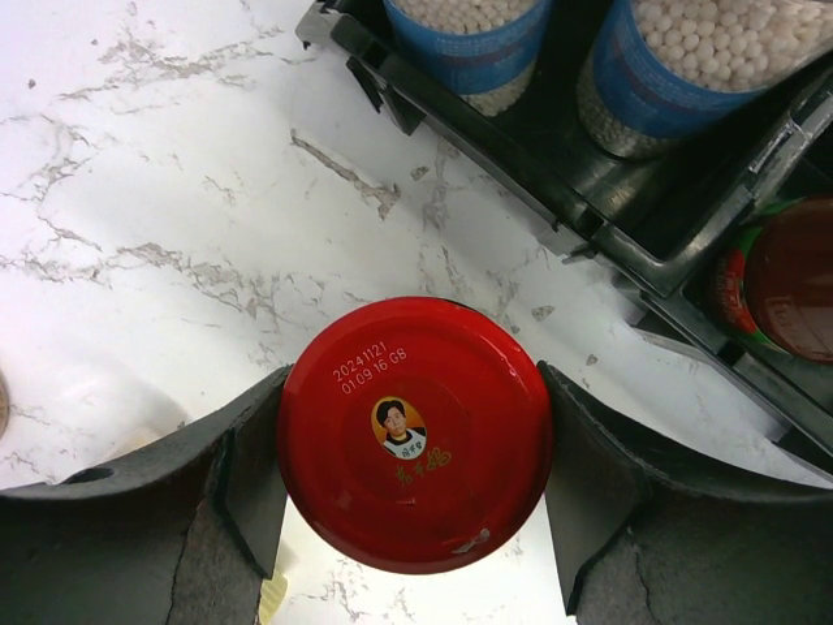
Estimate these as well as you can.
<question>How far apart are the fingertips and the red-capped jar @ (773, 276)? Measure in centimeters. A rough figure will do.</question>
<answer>11 centimetres</answer>
